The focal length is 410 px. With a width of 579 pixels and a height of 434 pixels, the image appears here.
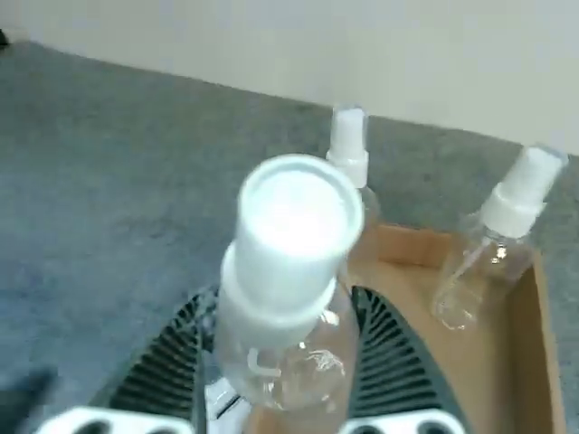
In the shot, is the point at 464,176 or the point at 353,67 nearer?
the point at 464,176

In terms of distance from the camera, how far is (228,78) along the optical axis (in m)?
0.472

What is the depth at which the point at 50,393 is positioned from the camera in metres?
0.277

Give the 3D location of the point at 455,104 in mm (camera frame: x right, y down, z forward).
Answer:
(143, -104, 377)

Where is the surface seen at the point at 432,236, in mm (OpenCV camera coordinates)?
(91, 13, 279)

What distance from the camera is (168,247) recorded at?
344 mm

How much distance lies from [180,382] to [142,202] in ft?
1.048

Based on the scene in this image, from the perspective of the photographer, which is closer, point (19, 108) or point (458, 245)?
point (458, 245)

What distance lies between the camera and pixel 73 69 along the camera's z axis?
1.763ft

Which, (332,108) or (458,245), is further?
(332,108)

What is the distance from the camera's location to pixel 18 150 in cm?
44.3

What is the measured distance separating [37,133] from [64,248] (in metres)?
0.184

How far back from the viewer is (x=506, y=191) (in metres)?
0.192

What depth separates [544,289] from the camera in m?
0.248

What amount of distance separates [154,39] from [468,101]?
0.357 metres

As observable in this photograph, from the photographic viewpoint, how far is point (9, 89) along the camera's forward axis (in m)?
0.521

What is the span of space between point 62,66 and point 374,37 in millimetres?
424

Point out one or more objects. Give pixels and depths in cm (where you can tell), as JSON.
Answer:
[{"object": "upright bottle", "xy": [350, 149], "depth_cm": 20.7}, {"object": "capped spray bottle", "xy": [294, 272]}, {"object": "cardboard box", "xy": [516, 371], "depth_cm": 25.3}, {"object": "leaning bottle", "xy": [507, 218], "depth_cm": 19.2}]
